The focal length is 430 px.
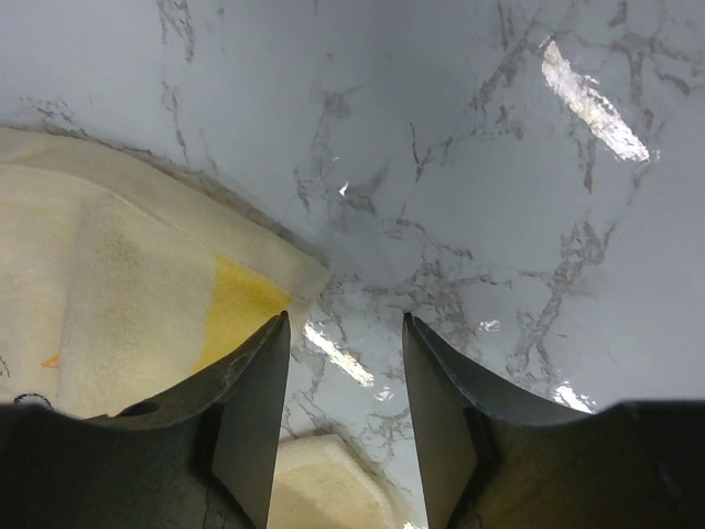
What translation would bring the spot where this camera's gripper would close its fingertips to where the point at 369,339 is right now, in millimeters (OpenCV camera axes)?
(9, 7, 10)

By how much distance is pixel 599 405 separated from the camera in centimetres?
14.7

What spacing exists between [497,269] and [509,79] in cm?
5.5

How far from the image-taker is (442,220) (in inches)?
5.20

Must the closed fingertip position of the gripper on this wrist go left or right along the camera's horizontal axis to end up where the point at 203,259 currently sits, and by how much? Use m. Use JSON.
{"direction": "left", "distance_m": 0.050}

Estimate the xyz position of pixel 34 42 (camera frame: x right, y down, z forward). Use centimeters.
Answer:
(-10.3, -7.3, 13.9)

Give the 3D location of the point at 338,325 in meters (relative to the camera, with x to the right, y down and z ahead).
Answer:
(-0.004, 0.022, 0.159)

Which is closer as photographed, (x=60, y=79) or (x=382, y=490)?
(x=60, y=79)

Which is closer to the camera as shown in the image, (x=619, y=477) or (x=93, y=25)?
(x=619, y=477)

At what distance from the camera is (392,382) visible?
165 millimetres

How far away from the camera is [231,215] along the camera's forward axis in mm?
144

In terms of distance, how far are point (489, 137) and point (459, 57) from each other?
2.2 cm

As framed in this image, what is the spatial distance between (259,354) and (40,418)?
0.071m

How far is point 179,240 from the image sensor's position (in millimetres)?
147

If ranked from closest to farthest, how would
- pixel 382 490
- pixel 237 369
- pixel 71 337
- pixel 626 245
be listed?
pixel 237 369 < pixel 626 245 < pixel 71 337 < pixel 382 490

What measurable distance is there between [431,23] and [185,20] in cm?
7.1

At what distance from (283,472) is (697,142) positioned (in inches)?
7.90

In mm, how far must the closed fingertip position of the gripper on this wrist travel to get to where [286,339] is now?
21

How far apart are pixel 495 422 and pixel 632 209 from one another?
8.9 centimetres

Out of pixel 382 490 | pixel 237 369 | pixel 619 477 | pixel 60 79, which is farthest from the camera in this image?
pixel 382 490

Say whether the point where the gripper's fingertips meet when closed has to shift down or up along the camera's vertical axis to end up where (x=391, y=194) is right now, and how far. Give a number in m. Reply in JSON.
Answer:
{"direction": "up", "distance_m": 0.042}

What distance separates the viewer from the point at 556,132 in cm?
11.4

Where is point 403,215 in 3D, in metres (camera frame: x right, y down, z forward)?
(0.017, -0.016, 0.134)

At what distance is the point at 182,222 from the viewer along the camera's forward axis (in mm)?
143

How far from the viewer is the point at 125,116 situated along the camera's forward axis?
143 millimetres

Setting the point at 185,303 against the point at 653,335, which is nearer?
the point at 653,335

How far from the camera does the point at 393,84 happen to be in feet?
0.387
